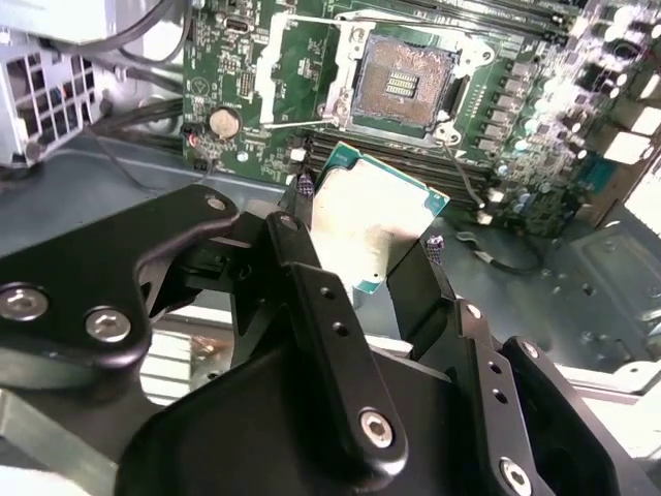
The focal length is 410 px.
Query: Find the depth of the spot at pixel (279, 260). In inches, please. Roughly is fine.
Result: 4 in.
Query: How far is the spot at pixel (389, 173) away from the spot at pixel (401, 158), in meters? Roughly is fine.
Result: 0.16 m.
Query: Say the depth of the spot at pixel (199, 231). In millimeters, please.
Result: 96 mm.
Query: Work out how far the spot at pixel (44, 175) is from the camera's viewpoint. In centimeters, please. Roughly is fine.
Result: 27 cm.
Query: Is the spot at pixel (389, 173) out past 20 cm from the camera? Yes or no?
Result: No.
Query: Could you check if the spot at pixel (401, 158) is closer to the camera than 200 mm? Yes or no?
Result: No.
